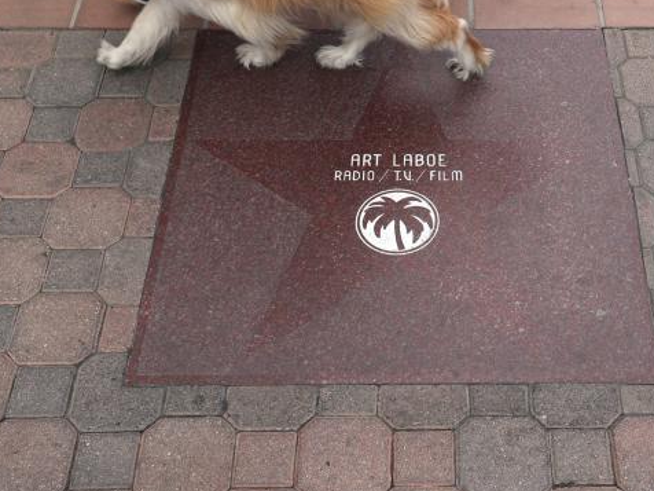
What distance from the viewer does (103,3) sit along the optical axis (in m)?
4.23

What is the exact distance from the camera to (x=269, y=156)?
366cm

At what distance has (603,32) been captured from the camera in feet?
12.7

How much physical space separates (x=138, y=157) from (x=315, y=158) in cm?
76

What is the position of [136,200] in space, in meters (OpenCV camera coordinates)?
(-0.77, -0.19, 3.62)

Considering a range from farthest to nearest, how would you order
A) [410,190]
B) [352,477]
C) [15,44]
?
[15,44]
[410,190]
[352,477]

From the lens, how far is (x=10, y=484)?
3062 millimetres

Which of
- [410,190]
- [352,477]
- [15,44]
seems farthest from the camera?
[15,44]

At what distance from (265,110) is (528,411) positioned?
1762mm

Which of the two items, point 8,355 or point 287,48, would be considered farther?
point 287,48

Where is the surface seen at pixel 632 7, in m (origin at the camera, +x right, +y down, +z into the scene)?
(1.50, -1.17, 3.93)

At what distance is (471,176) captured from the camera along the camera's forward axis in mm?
3493

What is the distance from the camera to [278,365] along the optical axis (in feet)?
10.3

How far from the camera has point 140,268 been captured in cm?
344

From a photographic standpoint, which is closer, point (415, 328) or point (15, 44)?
point (415, 328)

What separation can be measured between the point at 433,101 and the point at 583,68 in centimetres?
73

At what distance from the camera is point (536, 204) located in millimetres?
3388

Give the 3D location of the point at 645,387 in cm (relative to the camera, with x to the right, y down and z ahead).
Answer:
(115, 51, 295)

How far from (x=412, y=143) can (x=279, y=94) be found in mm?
669

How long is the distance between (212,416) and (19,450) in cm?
65

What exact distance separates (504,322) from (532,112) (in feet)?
3.48

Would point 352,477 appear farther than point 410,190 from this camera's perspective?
No

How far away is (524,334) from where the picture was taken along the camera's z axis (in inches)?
122
